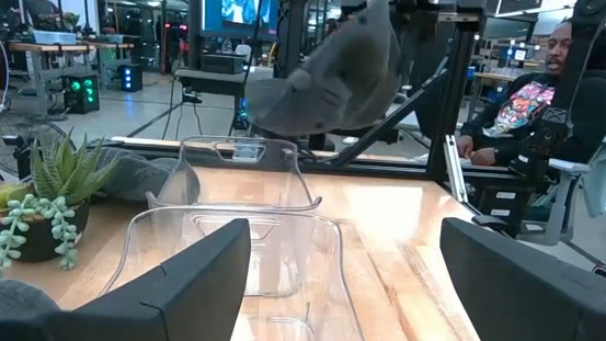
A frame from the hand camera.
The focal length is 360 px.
From the lens, the spot at 515,338 is about 7.3 centimetres away.
Between the spot at 104,11 and the spot at 476,10, the object deeper in the scene is the spot at 104,11.
The real-world distance between the spot at 104,11 and the spot at 515,338 is approximately 561.1 centimetres.
The direct distance between the spot at 599,239 and the spot at 288,48 works out to 294.5 centimetres.
